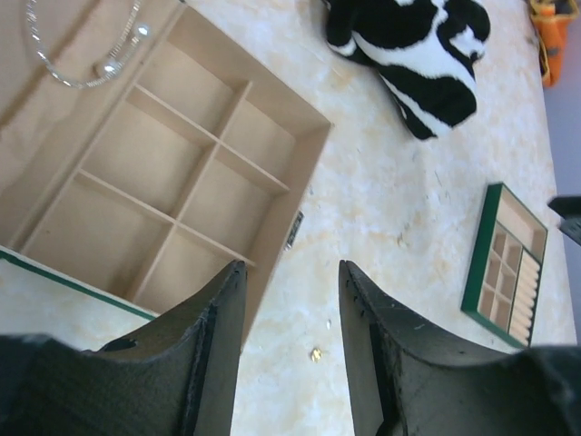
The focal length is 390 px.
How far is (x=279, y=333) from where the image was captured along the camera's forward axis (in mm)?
389

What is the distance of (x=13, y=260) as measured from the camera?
9.15 inches

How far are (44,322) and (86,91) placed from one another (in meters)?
0.17

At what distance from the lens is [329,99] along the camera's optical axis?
0.46 meters

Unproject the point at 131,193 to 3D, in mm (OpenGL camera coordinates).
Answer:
(-132, 20, -324)

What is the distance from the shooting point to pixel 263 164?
1.301ft

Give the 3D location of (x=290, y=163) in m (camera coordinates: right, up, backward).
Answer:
(0.000, 0.056, -0.406)

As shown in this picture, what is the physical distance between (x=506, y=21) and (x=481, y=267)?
0.48m

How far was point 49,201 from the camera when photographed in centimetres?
24.1

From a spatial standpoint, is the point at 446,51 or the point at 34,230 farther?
the point at 446,51

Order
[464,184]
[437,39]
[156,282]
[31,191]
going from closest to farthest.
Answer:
[31,191] < [156,282] < [437,39] < [464,184]

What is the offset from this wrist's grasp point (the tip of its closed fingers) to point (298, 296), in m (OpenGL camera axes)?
(0.007, -0.062, -0.256)

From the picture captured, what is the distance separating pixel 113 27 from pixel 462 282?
523 millimetres

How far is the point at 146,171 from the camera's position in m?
0.33

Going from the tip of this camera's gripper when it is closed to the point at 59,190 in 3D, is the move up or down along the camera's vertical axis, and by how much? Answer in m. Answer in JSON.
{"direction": "up", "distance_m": 0.037}

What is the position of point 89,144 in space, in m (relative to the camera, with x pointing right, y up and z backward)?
(-0.132, 0.048, -0.257)

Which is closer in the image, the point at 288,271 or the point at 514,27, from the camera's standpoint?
the point at 288,271

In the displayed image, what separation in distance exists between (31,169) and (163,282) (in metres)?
0.14

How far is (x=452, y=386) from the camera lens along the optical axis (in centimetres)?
4.6

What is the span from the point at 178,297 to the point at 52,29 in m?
0.21

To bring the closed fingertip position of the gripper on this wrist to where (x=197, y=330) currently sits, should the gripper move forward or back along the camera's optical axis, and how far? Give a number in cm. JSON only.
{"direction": "back", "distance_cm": 6.8}

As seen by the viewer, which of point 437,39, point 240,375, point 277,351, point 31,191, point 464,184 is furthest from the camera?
point 464,184

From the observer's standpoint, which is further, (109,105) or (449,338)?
(109,105)

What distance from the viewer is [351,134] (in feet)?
1.55

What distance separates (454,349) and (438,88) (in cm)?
45.2

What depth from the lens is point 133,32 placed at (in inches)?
10.90

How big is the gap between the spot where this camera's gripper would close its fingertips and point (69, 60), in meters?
0.18
